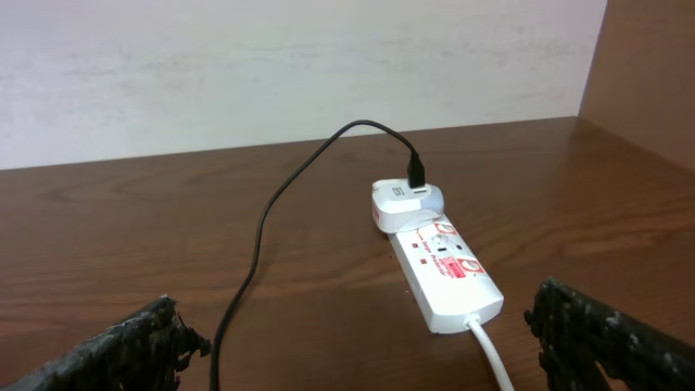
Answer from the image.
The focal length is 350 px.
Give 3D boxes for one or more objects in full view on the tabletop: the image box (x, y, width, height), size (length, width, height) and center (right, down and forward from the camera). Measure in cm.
1. white power strip: [389, 215, 115, 118]; [10.9, 6.4, 2.8]; [8.4, 7.2, 32.0] cm

